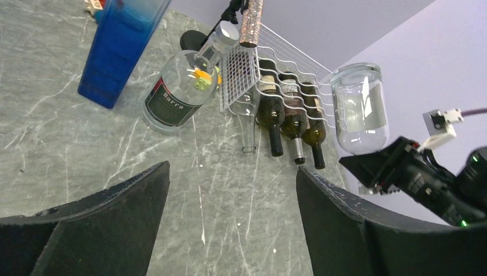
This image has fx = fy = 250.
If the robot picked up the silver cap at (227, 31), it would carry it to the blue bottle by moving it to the left in the frame.
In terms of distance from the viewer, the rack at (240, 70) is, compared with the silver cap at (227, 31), farther.
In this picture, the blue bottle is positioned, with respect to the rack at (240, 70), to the left.
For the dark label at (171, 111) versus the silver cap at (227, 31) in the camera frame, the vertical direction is down.
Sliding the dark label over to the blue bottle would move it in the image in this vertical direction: up.
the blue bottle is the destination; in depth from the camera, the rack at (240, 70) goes closer
